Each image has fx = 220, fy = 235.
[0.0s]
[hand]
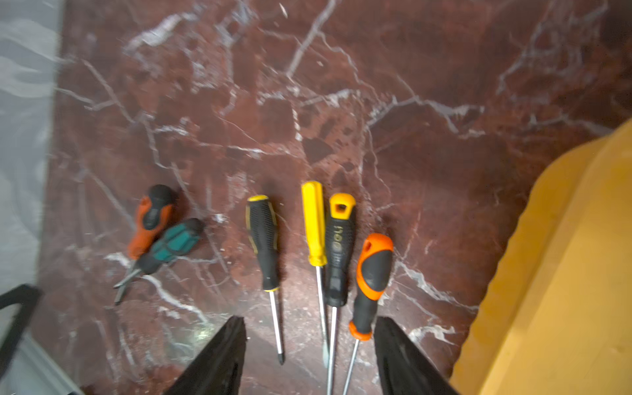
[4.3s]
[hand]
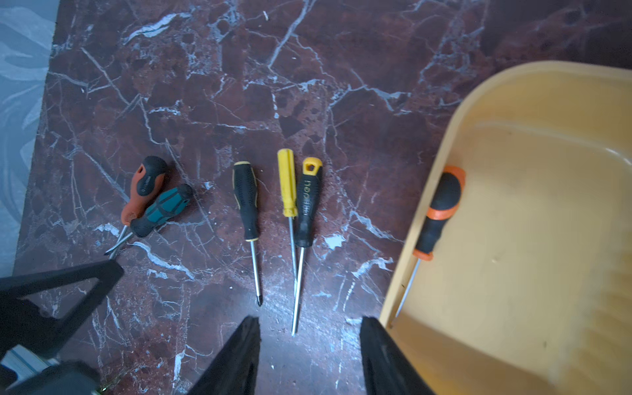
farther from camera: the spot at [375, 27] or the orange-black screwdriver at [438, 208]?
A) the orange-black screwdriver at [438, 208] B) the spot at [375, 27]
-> B) the spot at [375, 27]
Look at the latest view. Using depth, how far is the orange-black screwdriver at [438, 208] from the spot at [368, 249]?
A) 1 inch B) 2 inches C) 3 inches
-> C) 3 inches
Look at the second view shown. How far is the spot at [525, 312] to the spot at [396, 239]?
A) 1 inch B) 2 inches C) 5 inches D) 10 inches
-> C) 5 inches
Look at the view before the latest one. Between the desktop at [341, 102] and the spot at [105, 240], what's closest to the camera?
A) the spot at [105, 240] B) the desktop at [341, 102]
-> B) the desktop at [341, 102]
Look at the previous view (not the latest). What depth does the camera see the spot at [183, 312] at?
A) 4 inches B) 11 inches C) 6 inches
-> B) 11 inches
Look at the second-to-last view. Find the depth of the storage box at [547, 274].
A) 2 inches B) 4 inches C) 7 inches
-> B) 4 inches
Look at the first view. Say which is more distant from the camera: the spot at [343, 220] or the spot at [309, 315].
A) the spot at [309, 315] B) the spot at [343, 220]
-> A) the spot at [309, 315]
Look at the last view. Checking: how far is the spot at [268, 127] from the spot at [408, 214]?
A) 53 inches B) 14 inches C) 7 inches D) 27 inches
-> C) 7 inches
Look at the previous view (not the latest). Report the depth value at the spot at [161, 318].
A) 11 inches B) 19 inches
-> A) 11 inches
